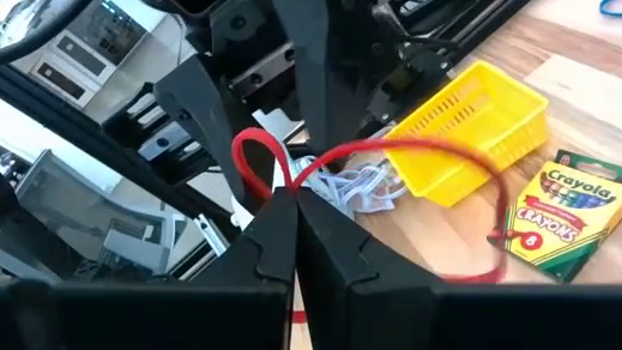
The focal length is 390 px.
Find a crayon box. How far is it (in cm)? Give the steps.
Position in the image: (572, 205)
Endpoints: (526, 261), (595, 176)
Span in pixels = sqrt((595 - 526)^2 + (261 - 176)^2) = 109 px
Actual span ≈ 9.7 cm
Distance from the camera = focal length * actual span / span in pixels = 390 * 9.7 / 109 = 34.7 cm
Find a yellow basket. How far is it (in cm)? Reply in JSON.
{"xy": [484, 114], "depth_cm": 46.8}
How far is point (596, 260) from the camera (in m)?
0.315
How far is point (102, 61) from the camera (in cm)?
492.5
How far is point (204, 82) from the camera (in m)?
0.166
